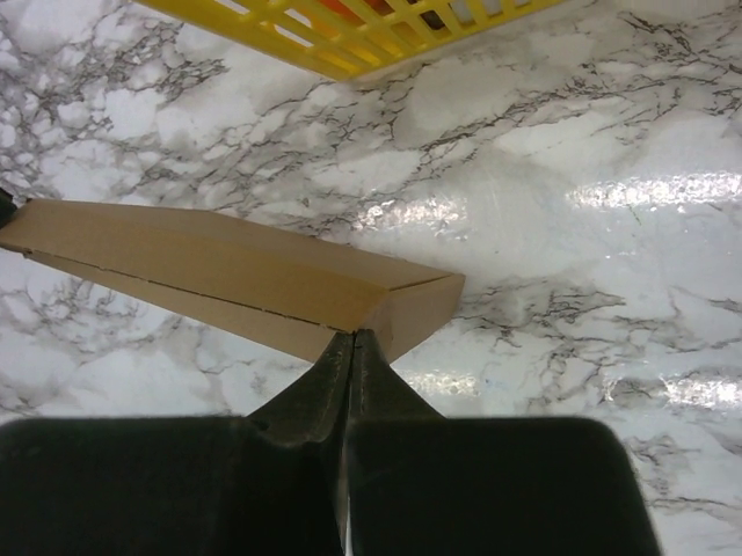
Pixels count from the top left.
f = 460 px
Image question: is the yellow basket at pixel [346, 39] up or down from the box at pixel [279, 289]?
up

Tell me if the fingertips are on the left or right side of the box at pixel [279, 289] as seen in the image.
right

